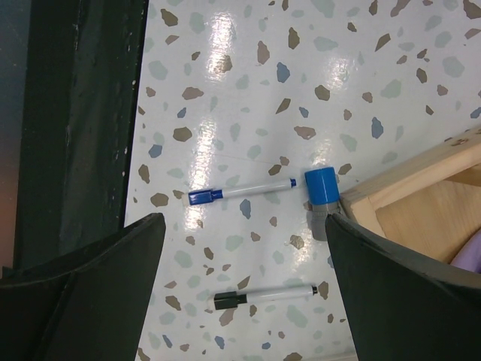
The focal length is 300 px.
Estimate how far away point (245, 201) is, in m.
0.295
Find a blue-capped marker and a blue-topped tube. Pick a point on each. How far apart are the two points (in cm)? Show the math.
Blue-capped marker: at (204, 195), depth ≈ 28.8 cm
Blue-topped tube: at (321, 180), depth ≈ 26.2 cm
Difference across the image ≈ 10.8 cm
Depth difference = 28.8 - 26.2 = 2.6 cm
Straight-line distance = √(difference across the image² + depth difference²) = √(10.8² + 2.6²) = 11.1 cm
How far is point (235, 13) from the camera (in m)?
0.276
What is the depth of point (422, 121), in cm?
27.3
